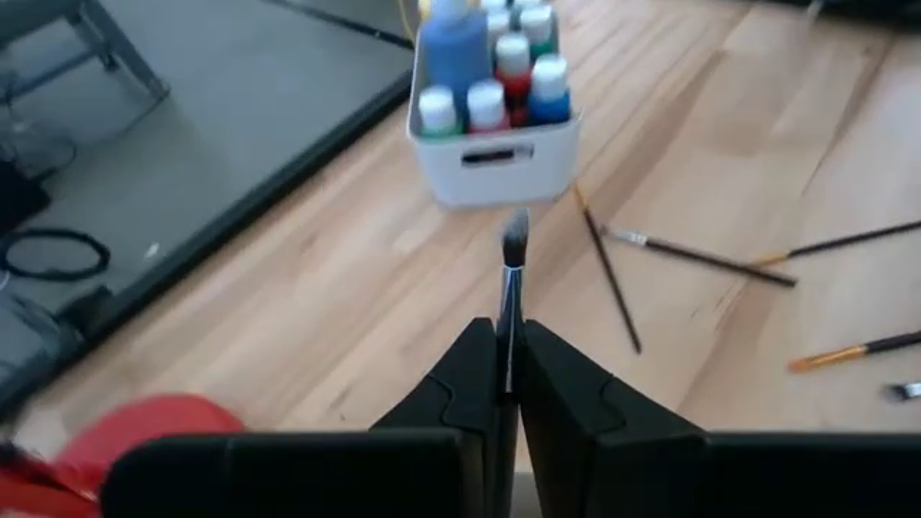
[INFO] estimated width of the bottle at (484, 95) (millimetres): 27
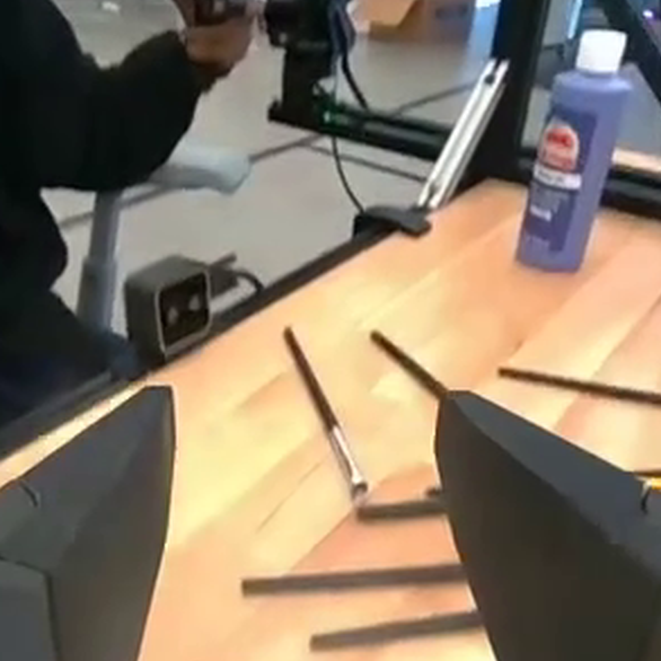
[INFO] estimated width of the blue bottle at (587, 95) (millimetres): 49
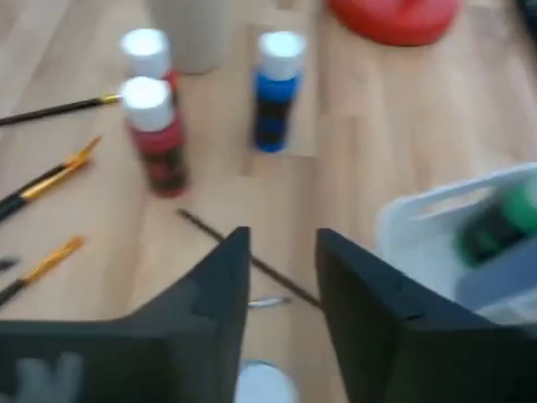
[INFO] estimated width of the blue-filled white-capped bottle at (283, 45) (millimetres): 30
